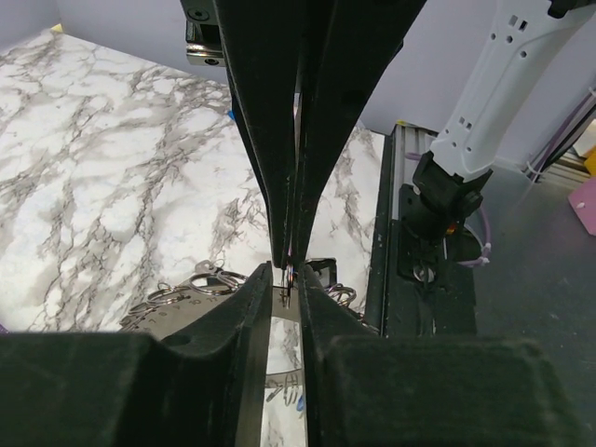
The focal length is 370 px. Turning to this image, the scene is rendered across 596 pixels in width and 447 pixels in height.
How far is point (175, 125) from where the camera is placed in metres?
0.614

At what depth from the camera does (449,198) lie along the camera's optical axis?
0.454 meters

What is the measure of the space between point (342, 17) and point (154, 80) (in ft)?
2.316

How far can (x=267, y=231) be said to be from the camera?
503mm

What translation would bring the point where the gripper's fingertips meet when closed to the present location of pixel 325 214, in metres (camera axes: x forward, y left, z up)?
(0.402, -0.044, 0.039)

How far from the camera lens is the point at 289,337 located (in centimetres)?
40.9

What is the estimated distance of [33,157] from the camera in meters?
0.499

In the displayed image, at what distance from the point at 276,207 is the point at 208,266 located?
1.099 feet

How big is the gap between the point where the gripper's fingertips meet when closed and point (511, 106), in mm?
336

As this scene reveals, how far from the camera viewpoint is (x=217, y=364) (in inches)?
2.10

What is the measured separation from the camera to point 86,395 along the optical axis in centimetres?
3.1

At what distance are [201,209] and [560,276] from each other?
560 mm

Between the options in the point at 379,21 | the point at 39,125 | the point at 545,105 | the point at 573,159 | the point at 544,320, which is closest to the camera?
the point at 379,21

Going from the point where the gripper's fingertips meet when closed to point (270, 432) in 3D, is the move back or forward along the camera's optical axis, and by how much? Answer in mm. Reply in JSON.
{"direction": "forward", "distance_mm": 193}

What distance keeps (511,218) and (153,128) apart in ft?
2.083

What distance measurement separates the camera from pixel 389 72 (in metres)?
0.705

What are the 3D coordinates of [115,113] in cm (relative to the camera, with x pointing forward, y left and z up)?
(60.0, 30.8, 19.0)

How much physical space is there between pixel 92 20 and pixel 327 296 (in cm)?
89.2

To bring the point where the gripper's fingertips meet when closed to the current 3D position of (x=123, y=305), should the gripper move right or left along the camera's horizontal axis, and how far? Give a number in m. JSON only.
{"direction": "left", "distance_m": 0.185}

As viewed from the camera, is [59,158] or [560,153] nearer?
[59,158]

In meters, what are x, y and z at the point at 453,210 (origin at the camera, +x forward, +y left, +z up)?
(0.470, -0.197, 0.022)

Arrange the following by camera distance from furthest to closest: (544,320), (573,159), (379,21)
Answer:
(573,159) > (544,320) > (379,21)

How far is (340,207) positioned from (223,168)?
7.54 inches

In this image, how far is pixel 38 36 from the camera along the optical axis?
0.703 m

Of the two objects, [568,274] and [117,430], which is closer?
[117,430]

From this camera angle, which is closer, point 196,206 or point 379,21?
point 379,21

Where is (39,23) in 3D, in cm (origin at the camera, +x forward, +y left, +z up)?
(71.6, 51.7, 40.4)
